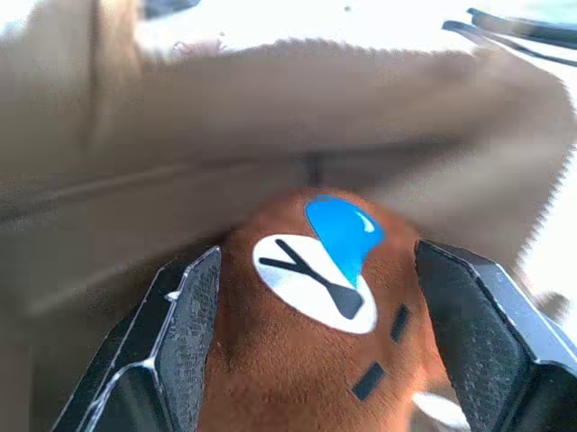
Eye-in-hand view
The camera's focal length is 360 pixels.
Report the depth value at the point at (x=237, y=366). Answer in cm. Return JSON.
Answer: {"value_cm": 9}
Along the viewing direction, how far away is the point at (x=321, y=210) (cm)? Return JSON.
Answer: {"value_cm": 12}
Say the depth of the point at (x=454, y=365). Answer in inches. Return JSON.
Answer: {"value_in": 3}
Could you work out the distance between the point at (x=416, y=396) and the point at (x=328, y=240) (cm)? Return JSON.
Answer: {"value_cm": 5}
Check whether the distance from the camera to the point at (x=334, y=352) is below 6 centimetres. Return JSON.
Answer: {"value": false}
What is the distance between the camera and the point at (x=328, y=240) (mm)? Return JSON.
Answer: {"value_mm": 108}
